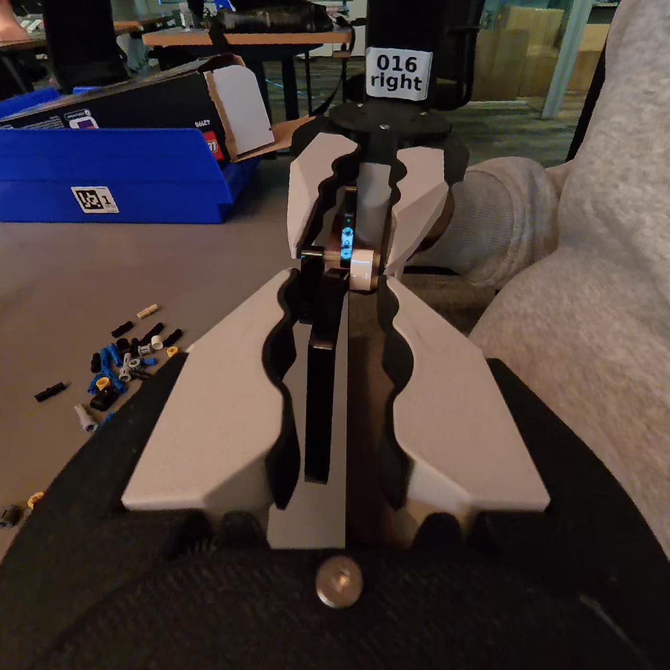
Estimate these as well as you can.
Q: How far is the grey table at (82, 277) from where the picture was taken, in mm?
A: 361 millimetres.
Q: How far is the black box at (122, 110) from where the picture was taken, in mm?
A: 399 millimetres.
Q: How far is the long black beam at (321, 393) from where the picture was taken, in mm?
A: 131 millimetres.
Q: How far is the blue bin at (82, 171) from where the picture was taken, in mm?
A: 394 millimetres.
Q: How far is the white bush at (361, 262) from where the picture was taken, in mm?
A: 141 millimetres.
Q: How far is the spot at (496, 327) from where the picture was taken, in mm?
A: 202 millimetres.
